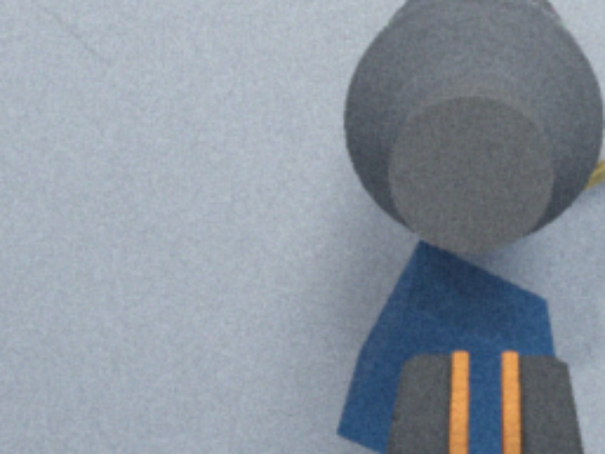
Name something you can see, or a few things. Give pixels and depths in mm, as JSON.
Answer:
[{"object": "bottle", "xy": [471, 125], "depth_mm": 143}, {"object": "cube", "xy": [446, 323], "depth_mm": 236}]

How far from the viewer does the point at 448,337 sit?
0.779 ft

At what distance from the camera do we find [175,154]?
0.287m

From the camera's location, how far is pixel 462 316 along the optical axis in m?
0.243

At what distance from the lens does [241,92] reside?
275 mm

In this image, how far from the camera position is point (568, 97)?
0.162 metres
